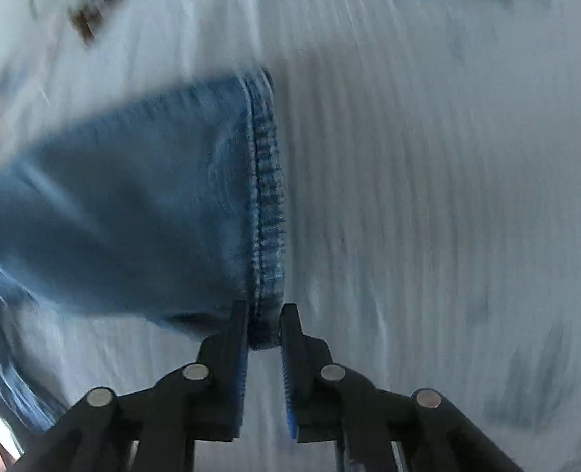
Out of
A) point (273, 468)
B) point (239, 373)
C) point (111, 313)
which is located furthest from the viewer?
point (111, 313)

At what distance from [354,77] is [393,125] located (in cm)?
3.4

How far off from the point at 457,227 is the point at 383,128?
58 mm

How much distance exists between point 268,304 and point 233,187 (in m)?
0.060

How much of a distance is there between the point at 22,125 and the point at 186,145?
13.02 inches

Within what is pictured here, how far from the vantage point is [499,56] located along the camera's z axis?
12.1 centimetres

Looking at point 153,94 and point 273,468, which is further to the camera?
point 153,94

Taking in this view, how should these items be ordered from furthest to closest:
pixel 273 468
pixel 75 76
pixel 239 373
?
pixel 75 76 → pixel 273 468 → pixel 239 373

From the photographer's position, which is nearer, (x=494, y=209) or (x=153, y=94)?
(x=494, y=209)

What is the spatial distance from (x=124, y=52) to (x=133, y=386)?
27.4 cm

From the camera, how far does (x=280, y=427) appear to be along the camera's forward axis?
0.490ft

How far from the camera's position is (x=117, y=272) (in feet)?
0.583

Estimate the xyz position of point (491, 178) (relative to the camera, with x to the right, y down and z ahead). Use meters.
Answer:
(0.095, -0.026, 0.123)

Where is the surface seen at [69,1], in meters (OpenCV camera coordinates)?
(-0.330, -0.367, 0.288)

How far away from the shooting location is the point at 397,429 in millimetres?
65

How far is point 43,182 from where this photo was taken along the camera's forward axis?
0.677 feet

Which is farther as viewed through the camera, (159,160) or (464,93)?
(159,160)

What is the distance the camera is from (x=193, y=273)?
0.525ft

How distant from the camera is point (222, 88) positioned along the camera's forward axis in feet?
0.541

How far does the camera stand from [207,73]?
0.179m

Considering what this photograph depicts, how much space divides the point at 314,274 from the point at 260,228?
0.110 feet

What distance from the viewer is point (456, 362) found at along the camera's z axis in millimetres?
124

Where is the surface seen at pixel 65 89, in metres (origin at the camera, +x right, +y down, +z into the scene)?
(-0.237, -0.158, 0.246)
